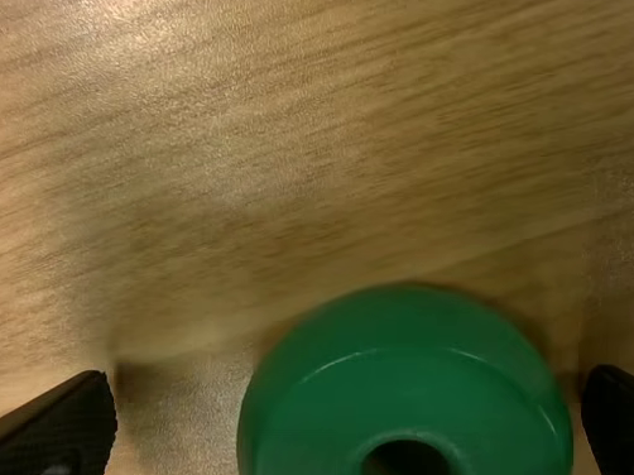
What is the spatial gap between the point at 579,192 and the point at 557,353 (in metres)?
0.031

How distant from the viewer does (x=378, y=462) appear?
8.7 cm

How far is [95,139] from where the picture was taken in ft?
0.288

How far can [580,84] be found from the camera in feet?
0.261

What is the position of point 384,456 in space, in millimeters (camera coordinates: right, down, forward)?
(12, 38, 87)

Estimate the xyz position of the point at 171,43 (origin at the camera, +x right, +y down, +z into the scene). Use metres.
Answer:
(-0.024, -0.032, 0.082)

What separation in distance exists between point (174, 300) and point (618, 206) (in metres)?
0.083

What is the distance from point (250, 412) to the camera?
0.086 meters

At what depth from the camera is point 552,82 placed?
0.080 m

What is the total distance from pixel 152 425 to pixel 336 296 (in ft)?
0.155

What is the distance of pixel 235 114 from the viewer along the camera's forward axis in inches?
3.33

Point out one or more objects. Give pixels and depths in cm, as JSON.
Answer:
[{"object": "table", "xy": [249, 108], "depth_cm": 8.4}]

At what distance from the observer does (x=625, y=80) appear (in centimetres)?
7.9

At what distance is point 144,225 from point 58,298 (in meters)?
0.023

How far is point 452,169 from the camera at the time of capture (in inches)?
3.35
